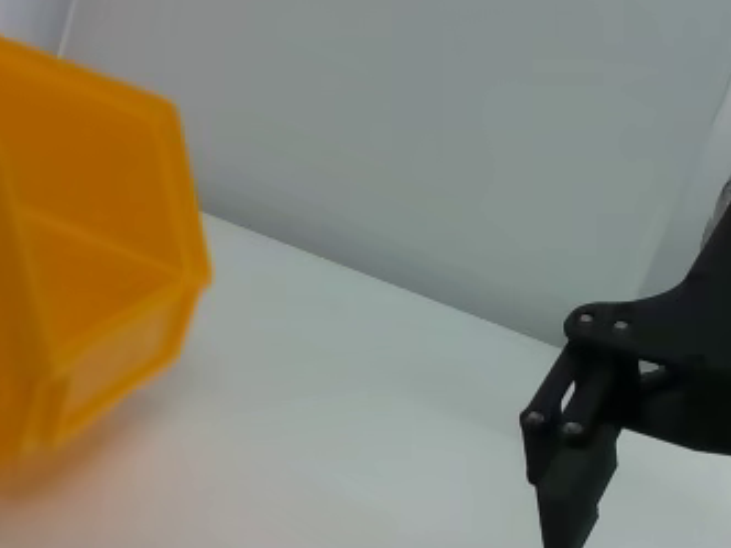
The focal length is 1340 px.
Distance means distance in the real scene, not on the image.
The spot at (210,104) is how far from the spot at (289,278)?
153 millimetres
The spot at (492,218) is how far from the spot at (40,86)?
384 millimetres
The spot at (540,313) is how far from the spot at (124,29)?
323 millimetres
Let me know the depth of the spot at (492,218).
843 millimetres
Give me the depth of the spot at (701,412).
361 millimetres
